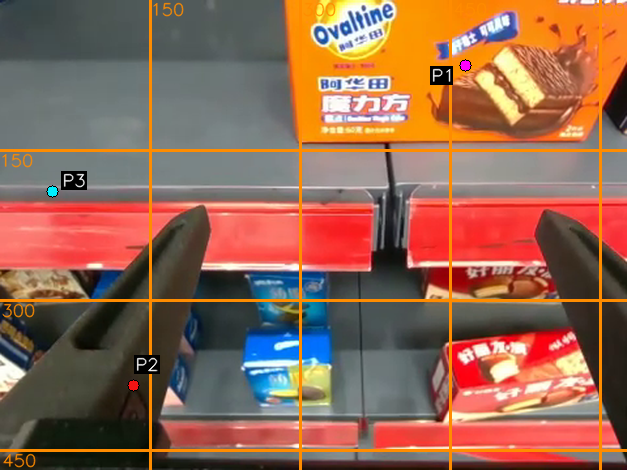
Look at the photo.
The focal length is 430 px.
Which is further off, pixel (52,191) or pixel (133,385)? Pixel (52,191)
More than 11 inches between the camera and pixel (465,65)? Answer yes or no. No
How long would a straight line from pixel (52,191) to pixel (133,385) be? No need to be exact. 9 inches
